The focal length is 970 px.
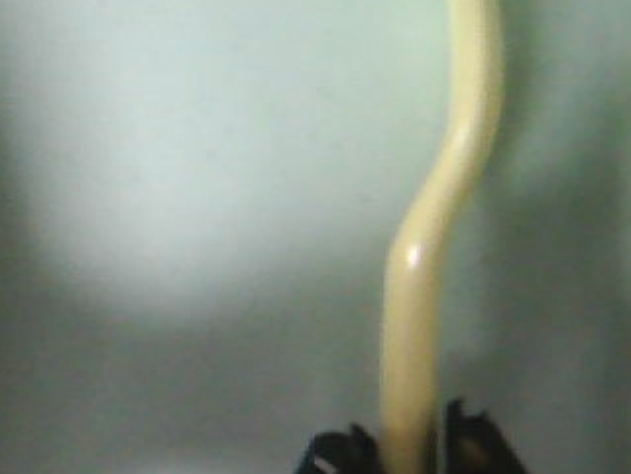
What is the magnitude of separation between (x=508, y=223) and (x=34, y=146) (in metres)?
0.064

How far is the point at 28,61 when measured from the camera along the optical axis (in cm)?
12.9

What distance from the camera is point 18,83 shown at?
0.130m

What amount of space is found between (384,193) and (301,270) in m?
0.015

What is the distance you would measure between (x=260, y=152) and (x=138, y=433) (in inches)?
1.67

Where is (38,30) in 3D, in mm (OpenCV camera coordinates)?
(-36, -27, 129)

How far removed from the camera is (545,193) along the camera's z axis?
0.421 ft

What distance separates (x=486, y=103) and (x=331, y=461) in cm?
5.1

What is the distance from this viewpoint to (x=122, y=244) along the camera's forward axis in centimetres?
13.2

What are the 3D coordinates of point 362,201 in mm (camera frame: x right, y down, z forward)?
(6, -5, 130)

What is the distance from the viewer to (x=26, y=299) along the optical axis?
0.134 m

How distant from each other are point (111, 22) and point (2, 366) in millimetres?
49

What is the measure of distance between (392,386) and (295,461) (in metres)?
0.024

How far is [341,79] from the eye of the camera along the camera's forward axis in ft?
0.419

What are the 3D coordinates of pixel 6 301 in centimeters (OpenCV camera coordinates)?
(-4.1, 0.9, 13.4)

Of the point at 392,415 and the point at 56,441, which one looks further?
the point at 56,441

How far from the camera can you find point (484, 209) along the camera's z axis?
129mm

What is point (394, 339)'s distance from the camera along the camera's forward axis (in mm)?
123

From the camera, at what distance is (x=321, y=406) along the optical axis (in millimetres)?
134
